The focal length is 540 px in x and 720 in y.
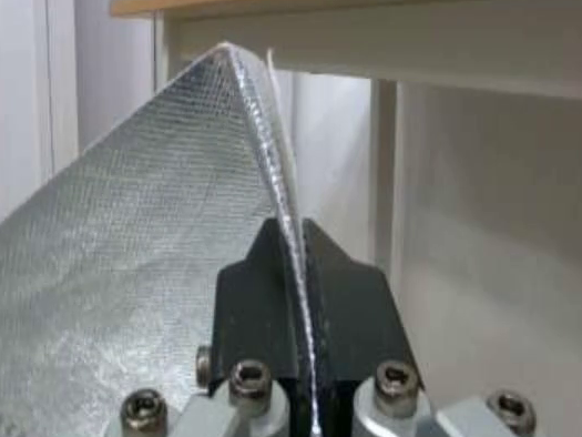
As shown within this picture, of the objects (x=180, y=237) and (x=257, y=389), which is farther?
(x=180, y=237)

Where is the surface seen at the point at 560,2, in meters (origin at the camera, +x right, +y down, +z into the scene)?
(0.148, -0.089, 0.312)

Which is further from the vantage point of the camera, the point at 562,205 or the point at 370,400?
the point at 562,205

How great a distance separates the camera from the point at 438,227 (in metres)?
1.179

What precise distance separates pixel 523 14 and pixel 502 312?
2.660 ft

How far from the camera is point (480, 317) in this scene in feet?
3.637

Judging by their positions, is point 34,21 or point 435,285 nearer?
point 34,21

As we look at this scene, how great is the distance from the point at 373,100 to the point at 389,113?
0.040 meters

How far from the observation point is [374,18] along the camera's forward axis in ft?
1.434

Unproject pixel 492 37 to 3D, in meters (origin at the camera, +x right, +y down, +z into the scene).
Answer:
(0.126, -0.085, 0.352)

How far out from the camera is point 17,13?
38.35 inches

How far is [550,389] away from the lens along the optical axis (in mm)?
995

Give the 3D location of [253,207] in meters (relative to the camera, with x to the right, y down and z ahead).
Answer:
(-0.012, -0.002, 0.168)

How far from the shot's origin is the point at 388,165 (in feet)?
3.852

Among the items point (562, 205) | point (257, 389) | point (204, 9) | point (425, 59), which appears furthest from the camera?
point (562, 205)

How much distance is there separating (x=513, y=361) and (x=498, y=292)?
0.328 ft

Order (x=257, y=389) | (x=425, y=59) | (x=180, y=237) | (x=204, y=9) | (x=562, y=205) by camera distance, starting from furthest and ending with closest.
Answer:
(x=562, y=205) → (x=204, y=9) → (x=425, y=59) → (x=180, y=237) → (x=257, y=389)

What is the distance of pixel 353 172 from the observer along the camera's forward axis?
139.6 cm

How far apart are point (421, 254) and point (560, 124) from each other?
0.372m

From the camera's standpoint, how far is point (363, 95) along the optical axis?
133.3 cm

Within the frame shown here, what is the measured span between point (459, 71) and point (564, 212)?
668 mm

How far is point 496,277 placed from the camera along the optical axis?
107.2 centimetres

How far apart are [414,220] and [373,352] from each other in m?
1.161
